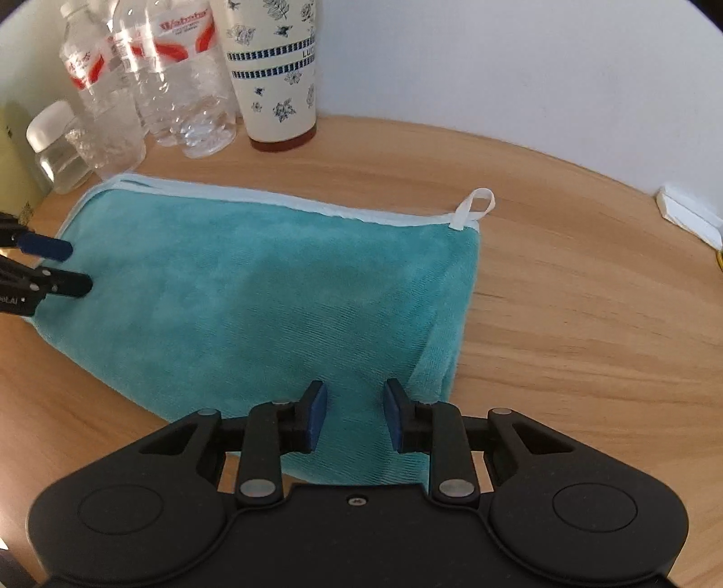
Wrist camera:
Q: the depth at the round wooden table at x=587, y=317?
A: Judging by eye, the round wooden table at x=587, y=317 is 208 mm from the camera.
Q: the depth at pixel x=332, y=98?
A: Judging by eye, pixel x=332, y=98 is 291 mm from the camera.
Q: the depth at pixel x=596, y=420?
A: Judging by eye, pixel x=596, y=420 is 174 mm from the camera.
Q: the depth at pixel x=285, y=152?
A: Judging by eye, pixel x=285, y=152 is 283 mm from the camera.
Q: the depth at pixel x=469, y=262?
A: Judging by eye, pixel x=469, y=262 is 206 mm from the camera.
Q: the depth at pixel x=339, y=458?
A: Judging by eye, pixel x=339, y=458 is 144 mm from the camera.
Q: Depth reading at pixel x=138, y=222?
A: Along the camera's viewing axis, pixel x=138, y=222 is 229 mm out.
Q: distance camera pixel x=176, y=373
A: Pixel x=176, y=373 has a depth from the camera of 160 mm.
